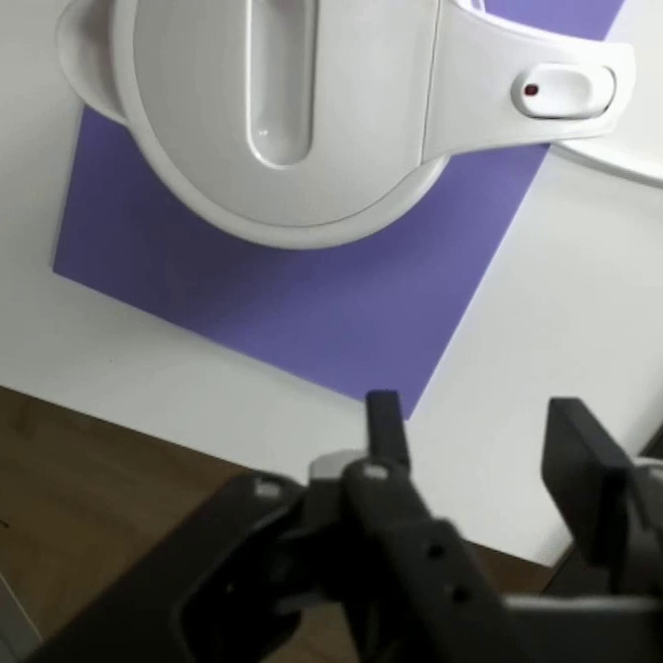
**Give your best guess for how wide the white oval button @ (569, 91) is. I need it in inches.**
0.7 in

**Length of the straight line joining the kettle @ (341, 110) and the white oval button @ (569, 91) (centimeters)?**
7.6 cm

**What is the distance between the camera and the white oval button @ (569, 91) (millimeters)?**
242 mm

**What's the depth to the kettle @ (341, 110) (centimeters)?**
24.2 cm

